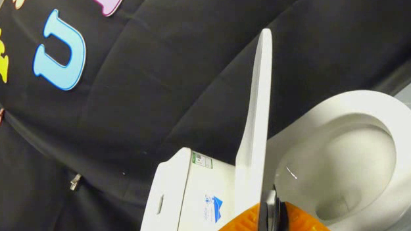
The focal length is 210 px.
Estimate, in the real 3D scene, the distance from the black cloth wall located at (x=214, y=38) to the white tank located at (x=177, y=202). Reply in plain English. About 588 mm.
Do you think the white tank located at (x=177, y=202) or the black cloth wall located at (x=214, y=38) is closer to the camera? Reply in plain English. Closer: the white tank
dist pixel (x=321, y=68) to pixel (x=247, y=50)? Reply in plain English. ~307 mm
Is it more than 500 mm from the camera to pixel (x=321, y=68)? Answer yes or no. yes
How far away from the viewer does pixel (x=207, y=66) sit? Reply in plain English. That's 750 mm.
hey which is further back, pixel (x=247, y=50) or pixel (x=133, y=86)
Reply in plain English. Pixel (x=133, y=86) is further away.
